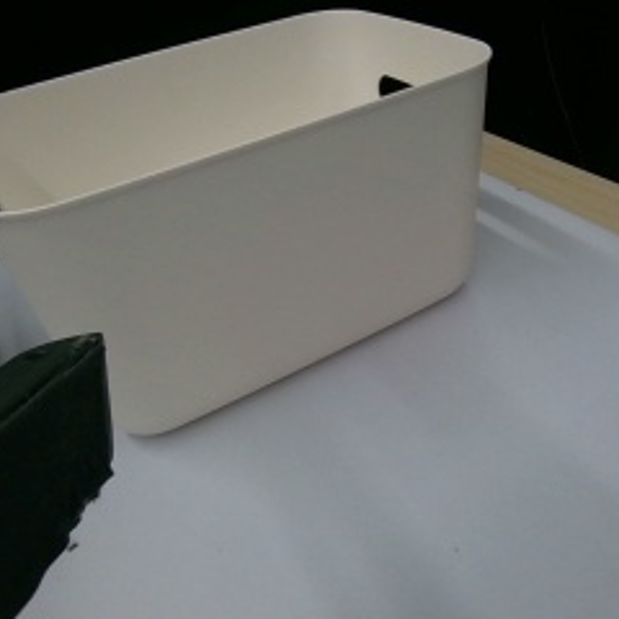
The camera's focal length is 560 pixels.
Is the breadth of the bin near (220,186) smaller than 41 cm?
Yes.
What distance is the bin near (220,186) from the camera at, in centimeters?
I'd say 23 cm.
